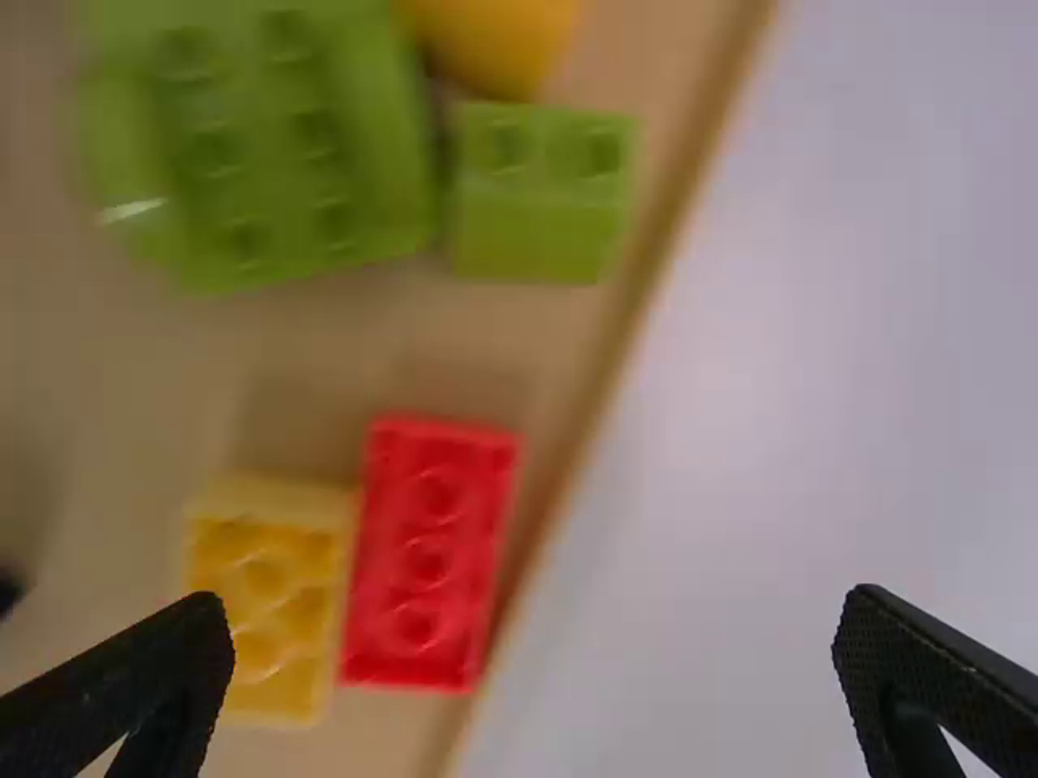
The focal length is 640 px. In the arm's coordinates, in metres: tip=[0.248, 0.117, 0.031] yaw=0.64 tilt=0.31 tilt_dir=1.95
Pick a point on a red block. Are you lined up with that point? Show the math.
Red block: at (432, 550)
Spot straight below the gripper: (516, 504)
Error right in the image ~ -0.020 m
Error up in the image ~ -0.010 m
Image right, in the arm's axes = (cos(yaw), sin(yaw)) = (cos(0.64), sin(0.64)) = (0.802, 0.597)
Image up, in the arm's axes = (-sin(yaw), cos(yaw)) = (-0.597, 0.802)
Move = error right * image right + error up * image up = -0.020 * (0.802, 0.597) + (-0.010) * (-0.597, 0.802) = (-0.010, -0.020) m
New position = tip + move = (0.248, 0.117) + (-0.010, -0.020) = (0.238, 0.097) m
Length of the move = sqrt((-0.010)**2 + (-0.020)**2) = 0.022 m
Lined up (within 0.02 m)? 0.022 >= 0.02, so no
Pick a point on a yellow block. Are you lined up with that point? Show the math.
Yellow block: at (268, 608)
Spot straight below the gripper: (516, 504)
Error right in the image ~ -0.053 m
Error up in the image ~ -0.016 m
Image right, in the arm's axes = (cos(yaw), sin(yaw)) = (cos(0.64), sin(0.64)) = (0.802, 0.597)
Image up, in the arm's axes = (-sin(yaw), cos(yaw)) = (-0.597, 0.802)
Move = error right * image right + error up * image up = -0.053 * (0.802, 0.597) + (-0.016) * (-0.597, 0.802) = (-0.033, -0.044) m
New position = tip + move = (0.248, 0.117) + (-0.033, -0.044) = (0.215, 0.073) m
Length of the move = sqrt((-0.033)**2 + (-0.044)**2) = 0.055 m
Lined up (within 0.02 m)? 0.055 >= 0.02, so no
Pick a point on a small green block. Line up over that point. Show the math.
Small green block: at (544, 196)
Spot straight below the gripper: (516, 504)
Error right in the image ~ 0.005 m
Error up in the image ~ 0.067 m
Image right, in the arm's axes = (cos(yaw), sin(yaw)) = (cos(0.64), sin(0.64)) = (0.802, 0.597)
Image up, in the arm's axes = (-sin(yaw), cos(yaw)) = (-0.597, 0.802)
Move = error right * image right + error up * image up = 0.005 * (0.802, 0.597) + 0.067 * (-0.597, 0.802) = (-0.036, 0.057) m
New position = tip + move = (0.248, 0.117) + (-0.036, 0.057) = (0.212, 0.174) m
Length of the move = sqrt((-0.036)**2 + 0.057**2) = 0.067 m
Lined up to begin with (within 0.02 m)? 0.067 >= 0.02, so no
